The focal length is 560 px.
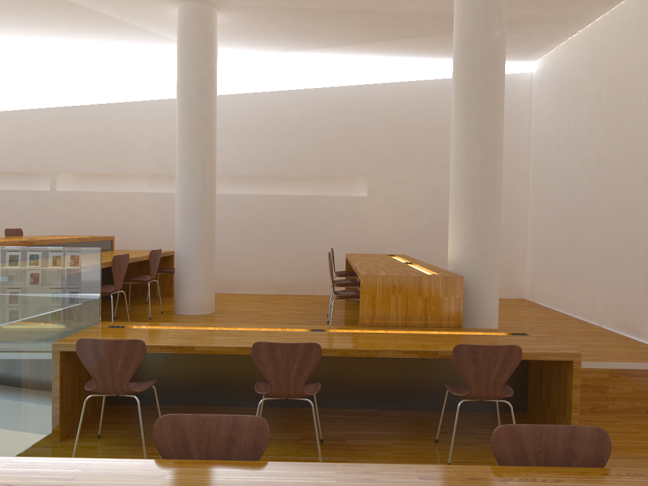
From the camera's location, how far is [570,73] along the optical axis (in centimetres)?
649

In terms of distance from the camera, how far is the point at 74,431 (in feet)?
11.7

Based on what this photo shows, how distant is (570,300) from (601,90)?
7.56 feet

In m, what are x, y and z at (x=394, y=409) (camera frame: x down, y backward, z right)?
(1.22, -4.11, 0.52)

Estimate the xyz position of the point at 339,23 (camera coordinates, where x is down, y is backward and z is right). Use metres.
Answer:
(-2.45, -6.27, 0.17)

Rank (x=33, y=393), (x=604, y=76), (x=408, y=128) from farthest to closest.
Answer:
1. (x=408, y=128)
2. (x=604, y=76)
3. (x=33, y=393)

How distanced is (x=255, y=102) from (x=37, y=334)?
16.7 ft

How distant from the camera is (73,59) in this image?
7845 mm

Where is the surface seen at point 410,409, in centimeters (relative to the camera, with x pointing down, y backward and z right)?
(122, -411, 63)

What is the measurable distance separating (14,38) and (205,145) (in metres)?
3.38

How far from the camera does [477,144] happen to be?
14.9 feet

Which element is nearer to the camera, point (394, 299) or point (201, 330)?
point (201, 330)

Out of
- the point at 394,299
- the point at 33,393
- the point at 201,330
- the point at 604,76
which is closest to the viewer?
the point at 33,393

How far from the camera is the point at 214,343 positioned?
343 cm

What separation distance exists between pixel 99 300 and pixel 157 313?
74.6 inches

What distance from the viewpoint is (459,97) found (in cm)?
462

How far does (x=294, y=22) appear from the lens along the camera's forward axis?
6.28 m

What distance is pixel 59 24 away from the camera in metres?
6.72

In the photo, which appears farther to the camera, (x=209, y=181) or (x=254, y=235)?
(x=254, y=235)

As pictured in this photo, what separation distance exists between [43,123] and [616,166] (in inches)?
281

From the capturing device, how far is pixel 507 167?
7.75 metres

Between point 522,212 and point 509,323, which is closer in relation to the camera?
point 509,323

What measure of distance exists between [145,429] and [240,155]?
4.78 metres
